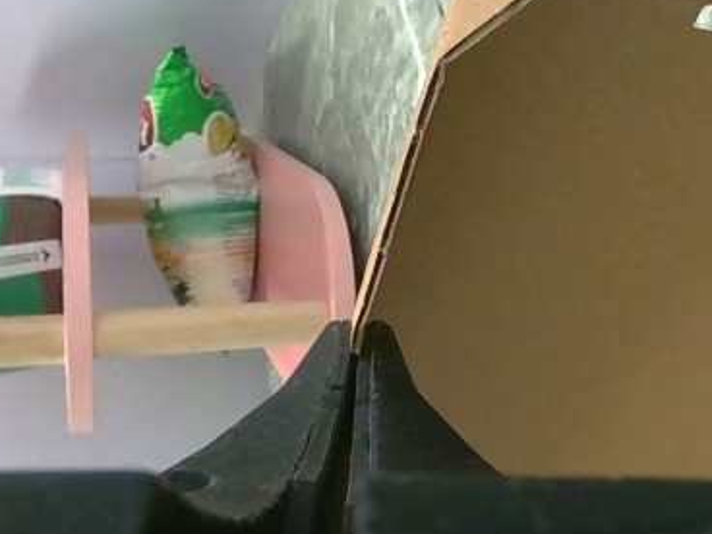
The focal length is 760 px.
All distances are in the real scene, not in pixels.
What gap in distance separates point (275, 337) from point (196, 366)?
36.1 centimetres

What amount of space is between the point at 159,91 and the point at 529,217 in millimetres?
547

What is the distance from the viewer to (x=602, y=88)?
0.135m

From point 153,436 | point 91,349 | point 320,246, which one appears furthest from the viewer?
point 153,436

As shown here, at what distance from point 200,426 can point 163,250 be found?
226 millimetres

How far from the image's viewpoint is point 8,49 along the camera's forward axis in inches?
29.07

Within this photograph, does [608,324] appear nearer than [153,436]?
Yes

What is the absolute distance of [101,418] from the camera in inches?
31.31

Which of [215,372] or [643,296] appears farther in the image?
[215,372]

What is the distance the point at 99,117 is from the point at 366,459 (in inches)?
33.76

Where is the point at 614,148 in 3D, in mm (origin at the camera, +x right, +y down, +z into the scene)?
(49, -23, 143)

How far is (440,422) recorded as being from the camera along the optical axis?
0.096 m

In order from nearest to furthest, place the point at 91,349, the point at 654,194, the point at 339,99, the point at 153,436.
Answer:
the point at 654,194 → the point at 91,349 → the point at 339,99 → the point at 153,436

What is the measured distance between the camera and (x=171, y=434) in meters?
0.807

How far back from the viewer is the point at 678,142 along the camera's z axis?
0.144m

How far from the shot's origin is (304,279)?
0.575 metres

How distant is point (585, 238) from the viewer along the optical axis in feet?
0.508

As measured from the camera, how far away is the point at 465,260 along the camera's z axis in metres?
0.153

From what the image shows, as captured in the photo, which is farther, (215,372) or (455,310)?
(215,372)

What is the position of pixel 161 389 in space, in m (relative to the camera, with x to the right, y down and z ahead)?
(-0.207, 0.131, 0.823)

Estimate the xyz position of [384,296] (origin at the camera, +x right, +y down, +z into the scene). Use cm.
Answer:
(0.6, 0.6, 15.2)

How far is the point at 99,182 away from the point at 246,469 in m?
0.842

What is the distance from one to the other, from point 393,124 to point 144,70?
42.1 cm
